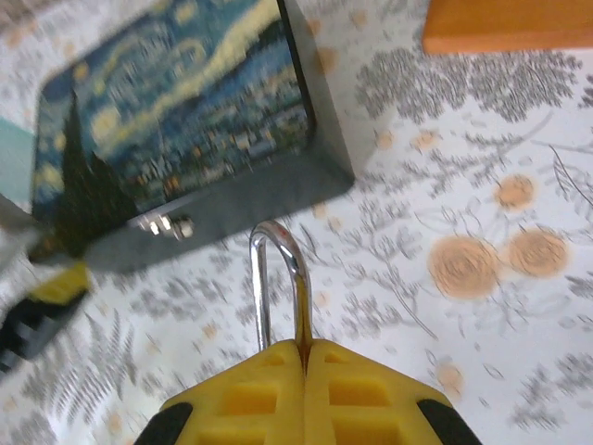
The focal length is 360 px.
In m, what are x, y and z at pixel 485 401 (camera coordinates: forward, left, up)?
(0.201, -0.104, -0.101)

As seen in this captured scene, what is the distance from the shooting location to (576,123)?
216 mm

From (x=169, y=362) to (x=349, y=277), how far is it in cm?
16.9

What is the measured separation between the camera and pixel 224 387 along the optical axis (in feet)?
0.227

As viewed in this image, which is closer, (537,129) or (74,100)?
(537,129)

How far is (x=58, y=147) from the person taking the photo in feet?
0.951

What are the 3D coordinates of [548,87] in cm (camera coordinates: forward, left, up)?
(22.7, -15.8, 8.6)

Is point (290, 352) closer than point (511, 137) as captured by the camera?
Yes

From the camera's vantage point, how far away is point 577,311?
0.194 m

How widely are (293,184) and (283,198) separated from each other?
2.2 cm

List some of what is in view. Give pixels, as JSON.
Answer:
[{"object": "tiny brass padlock", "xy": [260, 288]}]

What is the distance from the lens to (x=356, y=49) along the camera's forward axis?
0.296 metres

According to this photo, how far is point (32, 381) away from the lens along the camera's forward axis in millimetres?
361

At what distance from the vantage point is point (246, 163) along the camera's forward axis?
0.204 m

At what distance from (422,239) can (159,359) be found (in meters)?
0.233

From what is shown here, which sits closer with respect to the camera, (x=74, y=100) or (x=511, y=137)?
(x=511, y=137)

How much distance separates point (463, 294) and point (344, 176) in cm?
10.6

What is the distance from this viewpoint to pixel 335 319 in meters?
0.248
